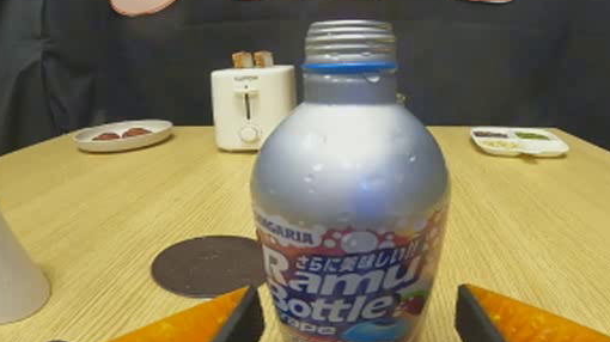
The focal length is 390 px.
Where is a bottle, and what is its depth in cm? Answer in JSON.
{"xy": [351, 172], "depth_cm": 10.7}
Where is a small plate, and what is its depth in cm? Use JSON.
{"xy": [90, 140], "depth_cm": 59.3}
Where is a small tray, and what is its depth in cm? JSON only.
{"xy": [499, 140], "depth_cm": 55.7}
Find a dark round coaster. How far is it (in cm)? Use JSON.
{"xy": [207, 266], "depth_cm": 25.4}
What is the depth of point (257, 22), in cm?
79.6
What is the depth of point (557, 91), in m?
0.789
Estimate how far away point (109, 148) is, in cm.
58.1
